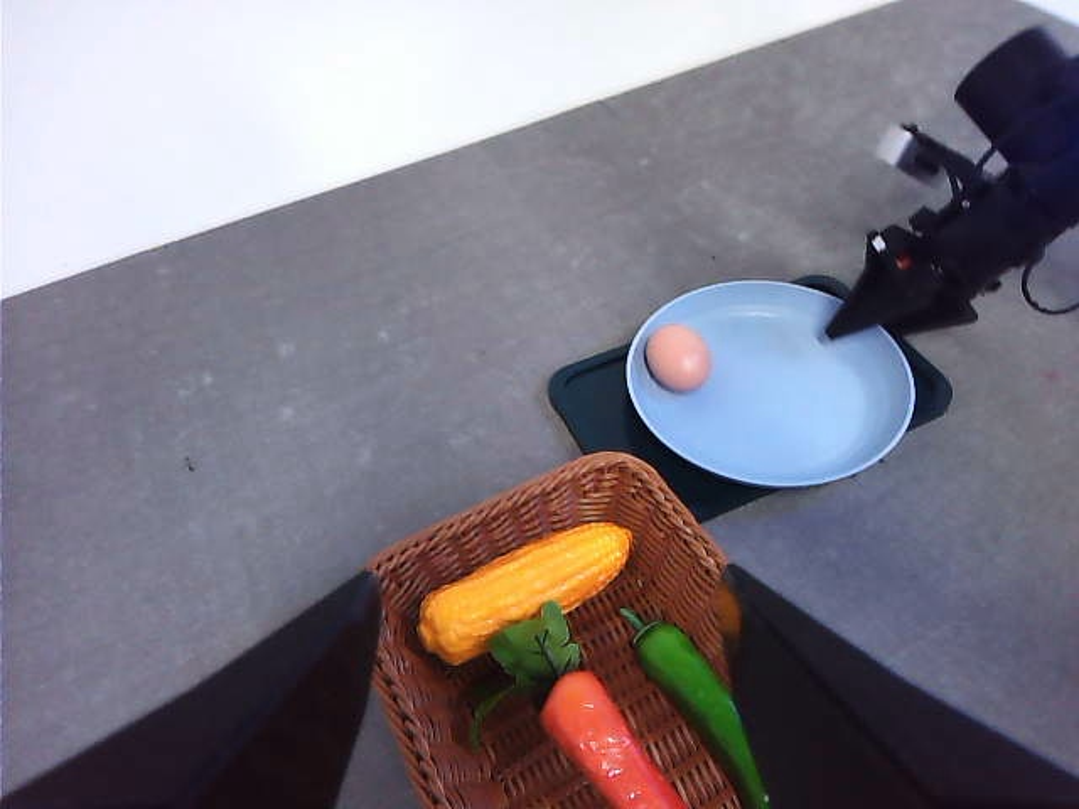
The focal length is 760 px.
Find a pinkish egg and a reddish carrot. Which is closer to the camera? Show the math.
Pinkish egg: at (678, 358), depth ≈ 57.0 cm
Reddish carrot: at (599, 750), depth ≈ 38.8 cm
Depths: 38.8 < 57.0
Closer: reddish carrot
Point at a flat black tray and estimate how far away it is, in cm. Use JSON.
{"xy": [589, 396], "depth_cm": 59.6}
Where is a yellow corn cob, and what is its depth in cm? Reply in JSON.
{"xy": [525, 589], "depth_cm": 43.5}
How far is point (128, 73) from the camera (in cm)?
63.7
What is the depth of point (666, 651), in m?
0.421
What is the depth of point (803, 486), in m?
0.504
